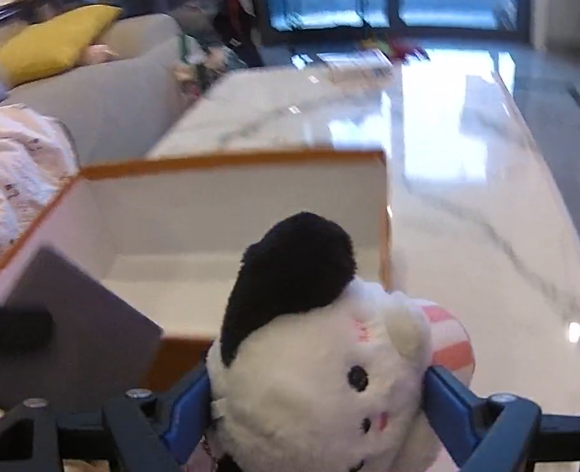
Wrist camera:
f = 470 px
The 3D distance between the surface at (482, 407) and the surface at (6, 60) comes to 1764 mm.
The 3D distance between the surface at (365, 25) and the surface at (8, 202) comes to 2226 mm.
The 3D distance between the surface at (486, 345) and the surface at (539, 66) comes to 2263 mm.
